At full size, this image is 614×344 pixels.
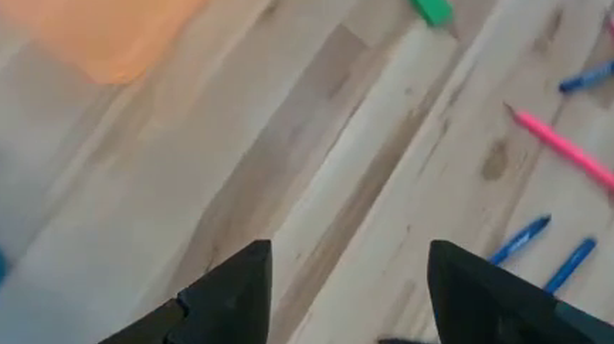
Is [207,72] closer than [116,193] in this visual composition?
No

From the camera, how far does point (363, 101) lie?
0.314 m

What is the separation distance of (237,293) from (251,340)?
12 mm

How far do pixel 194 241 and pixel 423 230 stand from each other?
0.153 m

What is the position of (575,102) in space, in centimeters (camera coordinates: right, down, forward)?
(21.6, -5.6, 36.4)

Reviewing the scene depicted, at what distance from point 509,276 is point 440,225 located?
0.242 meters

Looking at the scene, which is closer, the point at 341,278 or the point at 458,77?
the point at 341,278

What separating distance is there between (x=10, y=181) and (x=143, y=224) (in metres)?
0.073

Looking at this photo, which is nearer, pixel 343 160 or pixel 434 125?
pixel 343 160

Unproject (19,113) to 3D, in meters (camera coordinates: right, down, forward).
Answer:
(-0.159, -0.032, 0.256)

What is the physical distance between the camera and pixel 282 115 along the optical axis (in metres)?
0.297

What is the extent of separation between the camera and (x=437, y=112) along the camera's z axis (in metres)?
0.329

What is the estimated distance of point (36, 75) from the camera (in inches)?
10.25

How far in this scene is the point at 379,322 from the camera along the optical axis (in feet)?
0.983

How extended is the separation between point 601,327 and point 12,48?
0.977 feet

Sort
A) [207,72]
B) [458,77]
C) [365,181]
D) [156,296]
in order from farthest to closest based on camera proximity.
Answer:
[458,77] → [365,181] → [207,72] → [156,296]

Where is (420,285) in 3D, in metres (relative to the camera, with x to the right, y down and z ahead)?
(0.078, 0.078, 0.311)

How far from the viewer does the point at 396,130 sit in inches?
12.53

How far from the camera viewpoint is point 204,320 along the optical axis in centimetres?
6.7

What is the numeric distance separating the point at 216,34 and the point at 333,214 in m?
0.136

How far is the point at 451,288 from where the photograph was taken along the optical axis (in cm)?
9.0

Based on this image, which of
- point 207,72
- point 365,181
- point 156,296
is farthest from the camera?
point 365,181

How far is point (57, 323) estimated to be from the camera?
250mm
